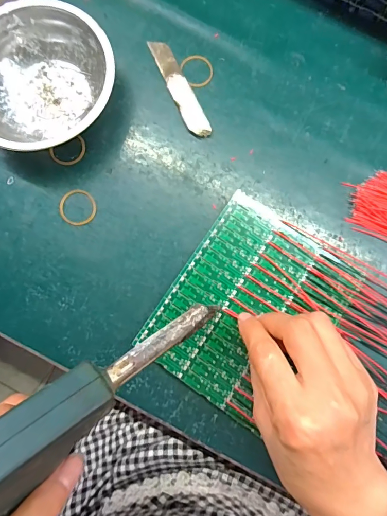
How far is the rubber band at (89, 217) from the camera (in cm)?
31.1
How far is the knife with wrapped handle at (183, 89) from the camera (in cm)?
32.7
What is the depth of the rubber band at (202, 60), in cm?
33.1
